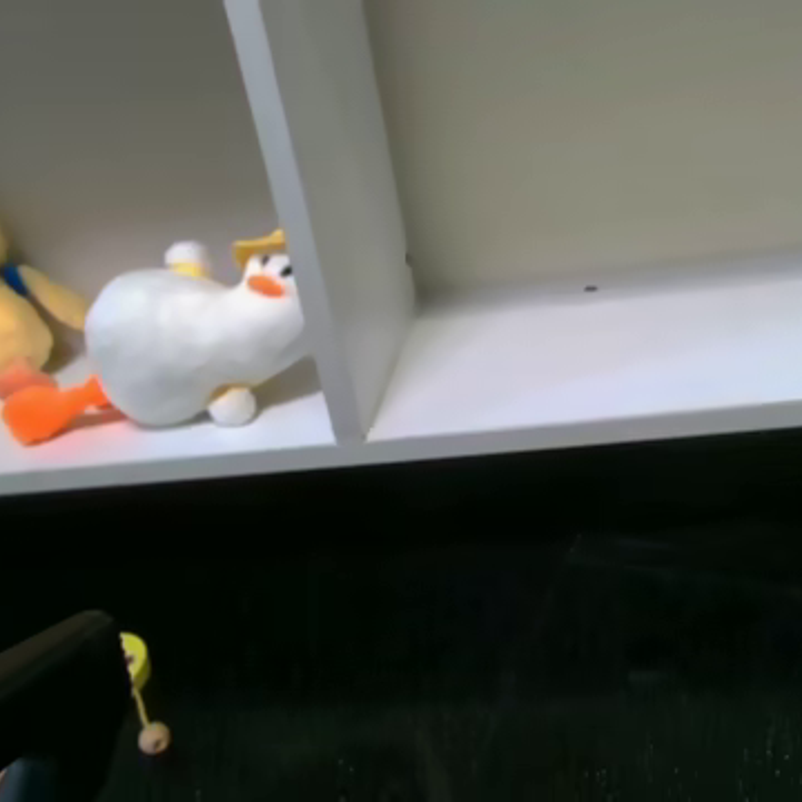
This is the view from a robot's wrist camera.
Would a gripper nudging the white plush duck at pixel [186, 335] straight to the image's vertical midline push it right or left?

right

With respect to the white plush duck at pixel [186, 335], does a rightward slide of the gripper in the camera image move it toward it or away from it?

away from it

